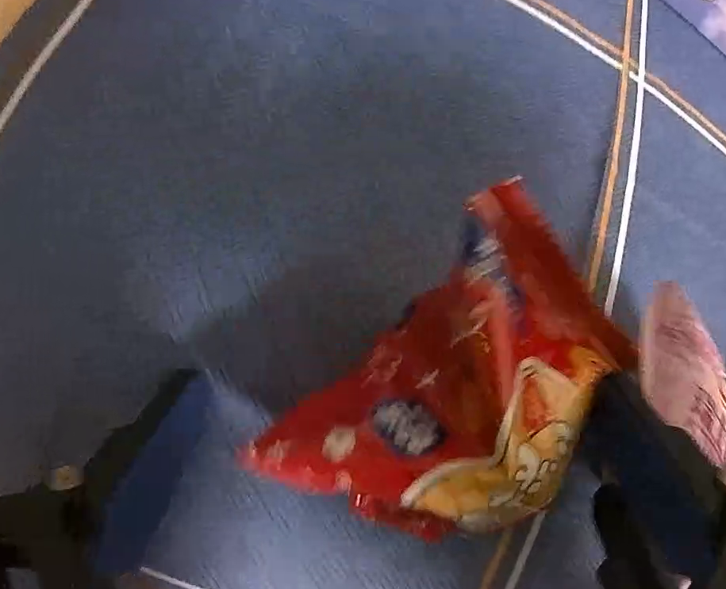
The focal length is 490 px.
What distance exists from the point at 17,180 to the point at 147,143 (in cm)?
4.0

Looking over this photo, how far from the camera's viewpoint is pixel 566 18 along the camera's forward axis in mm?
158

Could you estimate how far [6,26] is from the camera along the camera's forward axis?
10.7 centimetres

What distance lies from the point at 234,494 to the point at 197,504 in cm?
1.0

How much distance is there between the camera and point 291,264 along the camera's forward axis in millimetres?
124

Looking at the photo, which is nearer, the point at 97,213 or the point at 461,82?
the point at 97,213

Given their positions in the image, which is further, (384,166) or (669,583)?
(384,166)

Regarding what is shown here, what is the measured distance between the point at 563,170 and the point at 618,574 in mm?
125

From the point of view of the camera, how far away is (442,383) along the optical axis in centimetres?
10.1

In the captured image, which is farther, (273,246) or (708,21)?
(708,21)

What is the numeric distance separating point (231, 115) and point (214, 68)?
1.6cm

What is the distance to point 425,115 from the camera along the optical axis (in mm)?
138

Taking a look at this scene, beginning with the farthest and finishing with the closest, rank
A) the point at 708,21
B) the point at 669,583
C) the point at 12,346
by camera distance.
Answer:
1. the point at 708,21
2. the point at 12,346
3. the point at 669,583

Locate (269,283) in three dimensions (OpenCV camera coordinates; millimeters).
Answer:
(-24, -3, 122)

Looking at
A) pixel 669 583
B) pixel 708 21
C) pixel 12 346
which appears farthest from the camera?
pixel 708 21

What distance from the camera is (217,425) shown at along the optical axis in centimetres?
11.5

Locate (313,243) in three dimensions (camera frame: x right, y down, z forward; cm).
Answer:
(-1.3, -1.3, 12.6)

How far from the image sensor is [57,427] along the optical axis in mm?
104

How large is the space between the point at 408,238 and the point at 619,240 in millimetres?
78

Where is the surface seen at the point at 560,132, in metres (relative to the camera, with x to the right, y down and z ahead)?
(0.067, -0.054, 0.150)

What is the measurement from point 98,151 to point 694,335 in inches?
6.80

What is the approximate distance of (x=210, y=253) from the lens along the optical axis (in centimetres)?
11.9

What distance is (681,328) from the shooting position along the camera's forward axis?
116 mm
